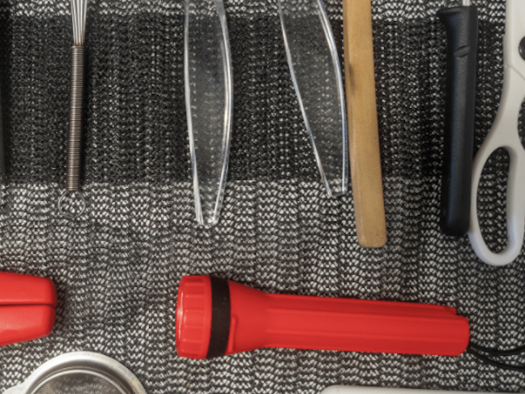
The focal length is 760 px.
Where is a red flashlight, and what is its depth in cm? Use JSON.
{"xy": [307, 322], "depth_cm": 41.8}
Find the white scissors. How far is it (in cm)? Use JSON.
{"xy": [517, 85], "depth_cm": 43.9}
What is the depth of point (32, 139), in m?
0.44
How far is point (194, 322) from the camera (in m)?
0.41
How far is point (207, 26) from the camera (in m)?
0.44
